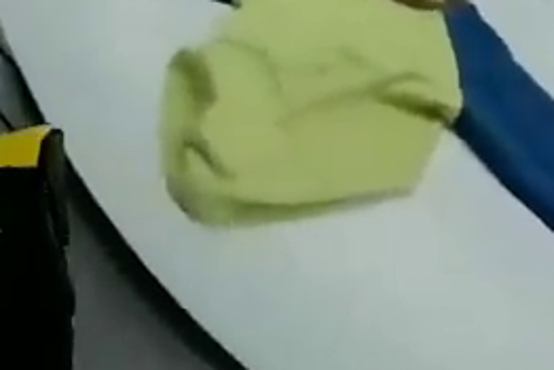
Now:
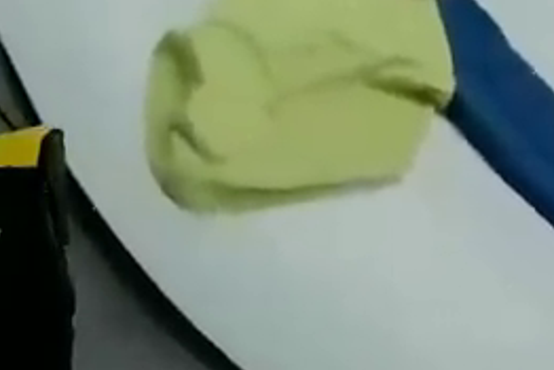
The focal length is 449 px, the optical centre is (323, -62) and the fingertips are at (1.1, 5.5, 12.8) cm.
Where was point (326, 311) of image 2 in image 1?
[337, 321]
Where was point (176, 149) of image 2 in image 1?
[191, 164]
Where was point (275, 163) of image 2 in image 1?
[288, 178]
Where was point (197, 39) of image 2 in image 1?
[210, 56]
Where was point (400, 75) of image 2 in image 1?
[410, 91]
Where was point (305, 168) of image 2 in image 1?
[316, 182]
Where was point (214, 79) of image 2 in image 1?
[227, 96]
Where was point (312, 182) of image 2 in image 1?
[323, 196]
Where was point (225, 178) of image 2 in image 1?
[237, 193]
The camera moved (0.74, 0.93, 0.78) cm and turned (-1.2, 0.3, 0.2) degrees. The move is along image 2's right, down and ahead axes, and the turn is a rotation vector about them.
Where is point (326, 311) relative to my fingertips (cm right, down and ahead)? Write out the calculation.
Match in image 1: (337, 321)
Lens distortion: too large to triangulate
Depth by eye ≈ 20.7 cm
Right of the camera ≈ 0.2 cm
Down from the camera ≈ 23.2 cm
From the fingertips = (right, down, depth) − fingertips = (0.2, 23.2, 20.7) − (1.1, 5.5, 12.8) = (-0.9, 17.7, 7.9) cm
Between the fingers? no
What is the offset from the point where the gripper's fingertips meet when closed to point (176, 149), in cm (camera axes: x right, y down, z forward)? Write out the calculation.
Match in image 1: (191, 164)
Lens distortion: significant, but it mostly cancels in the depth
Without the rotation = (191, 164) rotated by (1.2, -0.3, -0.2) degrees = (191, 153)
Shift in x = 191 − 176 = 15 px
Pixels from centre = 191 − 323 = -132 px
Depth = (focal length × move right − pixels from centre × move ahead) ÷ shift = (449 × 0.74 − (-132) × 0.78) ÷ 15 = (332.26 − (-102.96)) ÷ 15 = 435.22 ÷ 15 = 29.0 cm
Right of the camera ≈ -10.8 cm
Down from the camera ≈ 15.4 cm
From the fingertips = (right, down, depth) − fingertips = (-10.8, 15.4, 29.0) − (1.1, 5.5, 12.8) = (-11.9, 9.9, 16.2) cm
Between the fingers? no
